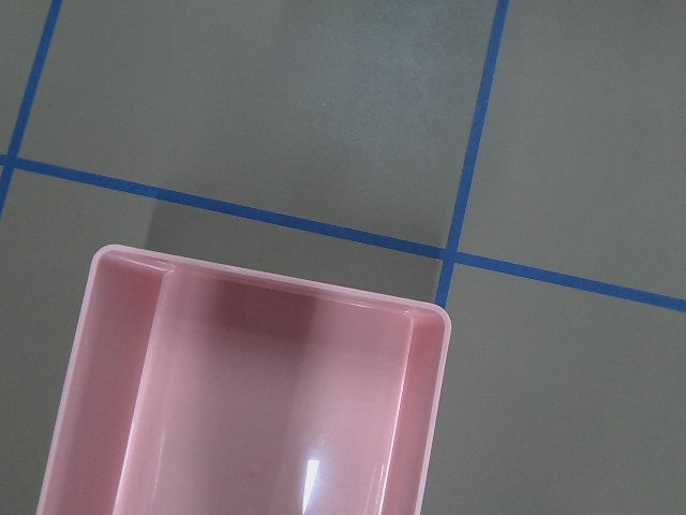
Camera-to-spot at (329, 282) range, in m?
0.434 meters

How far from the camera would you say the spot at (109, 312) is, in m?
0.362 meters

Give the depth of the spot at (84, 96) relative to the camera. I need it in m.
0.453 meters

Please determine how far apart the spot at (585, 483) and the spot at (615, 158) are. I need it in m.
0.282 meters

The spot at (227, 466) from the spot at (147, 444), distance, in m?
0.071 meters

Checking: how far is the spot at (227, 466) from my camera right now, in m?
0.421 meters

